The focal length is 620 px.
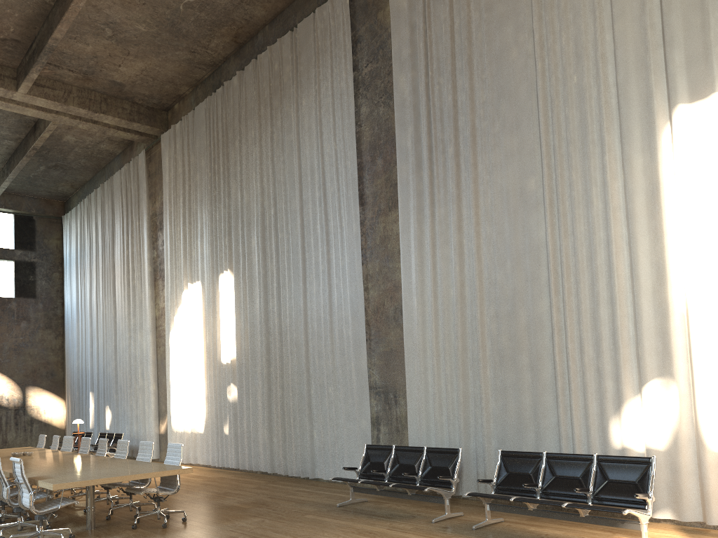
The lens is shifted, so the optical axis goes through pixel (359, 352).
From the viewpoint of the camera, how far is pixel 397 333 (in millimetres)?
9874

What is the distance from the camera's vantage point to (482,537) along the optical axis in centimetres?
648

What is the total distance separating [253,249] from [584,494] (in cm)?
873

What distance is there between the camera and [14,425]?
21933 mm

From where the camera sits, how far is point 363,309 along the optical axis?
10295 millimetres

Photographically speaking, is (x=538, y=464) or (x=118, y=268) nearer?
(x=538, y=464)

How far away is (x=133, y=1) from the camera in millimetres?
11944

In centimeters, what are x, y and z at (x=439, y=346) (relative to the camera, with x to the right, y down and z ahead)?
(117, -9, 899)

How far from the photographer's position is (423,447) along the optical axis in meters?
8.22

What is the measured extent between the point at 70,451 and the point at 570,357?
9080mm

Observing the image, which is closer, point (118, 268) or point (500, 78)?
point (500, 78)

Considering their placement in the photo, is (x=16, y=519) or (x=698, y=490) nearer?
(x=698, y=490)

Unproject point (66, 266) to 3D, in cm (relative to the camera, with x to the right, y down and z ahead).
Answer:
(-1071, -314, 2254)

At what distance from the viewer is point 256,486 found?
11052 millimetres

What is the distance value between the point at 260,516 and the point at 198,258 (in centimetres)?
831

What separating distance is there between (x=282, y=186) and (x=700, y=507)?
29.7 ft

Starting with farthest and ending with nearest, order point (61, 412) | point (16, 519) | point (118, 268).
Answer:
point (61, 412)
point (118, 268)
point (16, 519)

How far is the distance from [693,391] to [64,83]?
49.7ft

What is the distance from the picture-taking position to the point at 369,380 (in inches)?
408

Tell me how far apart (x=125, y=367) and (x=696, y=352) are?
1565 cm

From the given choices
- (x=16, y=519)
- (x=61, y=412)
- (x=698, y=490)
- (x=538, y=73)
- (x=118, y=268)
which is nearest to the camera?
(x=698, y=490)

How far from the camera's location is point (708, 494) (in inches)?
244

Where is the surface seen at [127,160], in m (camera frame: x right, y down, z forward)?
(-6.97, -5.78, 18.60)
